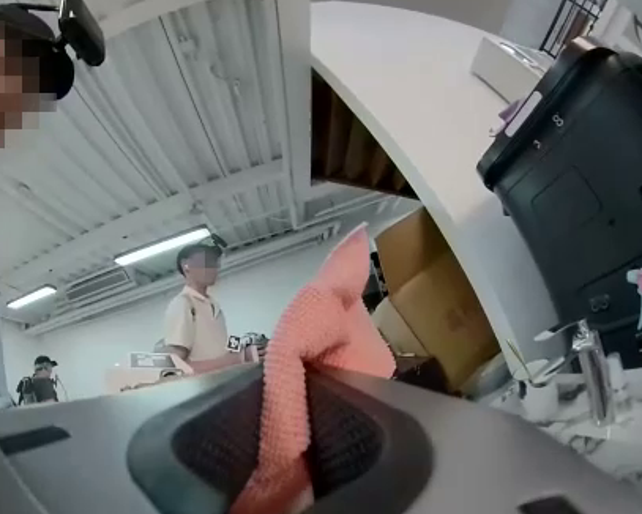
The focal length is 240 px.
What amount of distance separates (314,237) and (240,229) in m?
1.155

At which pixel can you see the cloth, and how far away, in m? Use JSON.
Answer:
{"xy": [322, 322], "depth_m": 0.107}

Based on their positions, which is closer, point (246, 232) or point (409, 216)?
point (409, 216)

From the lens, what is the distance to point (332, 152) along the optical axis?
232.4 cm

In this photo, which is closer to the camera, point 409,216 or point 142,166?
point 409,216

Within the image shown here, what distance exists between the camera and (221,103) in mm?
1566

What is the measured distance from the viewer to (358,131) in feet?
6.870

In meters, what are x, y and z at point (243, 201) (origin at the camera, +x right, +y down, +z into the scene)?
(-0.945, -0.692, 2.779)

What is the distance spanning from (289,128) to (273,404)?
205.6 centimetres

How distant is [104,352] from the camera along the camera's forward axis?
8.705 ft

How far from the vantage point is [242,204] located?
2814mm

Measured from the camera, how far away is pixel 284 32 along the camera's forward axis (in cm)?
108.0

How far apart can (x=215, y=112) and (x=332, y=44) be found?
3.409ft

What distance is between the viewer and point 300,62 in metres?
1.305

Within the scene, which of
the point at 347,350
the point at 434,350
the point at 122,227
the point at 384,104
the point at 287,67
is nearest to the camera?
the point at 347,350

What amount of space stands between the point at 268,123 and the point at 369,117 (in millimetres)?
1263

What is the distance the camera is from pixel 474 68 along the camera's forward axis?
127.0 centimetres

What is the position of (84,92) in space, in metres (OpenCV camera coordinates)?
(-1.562, -1.122, 0.923)
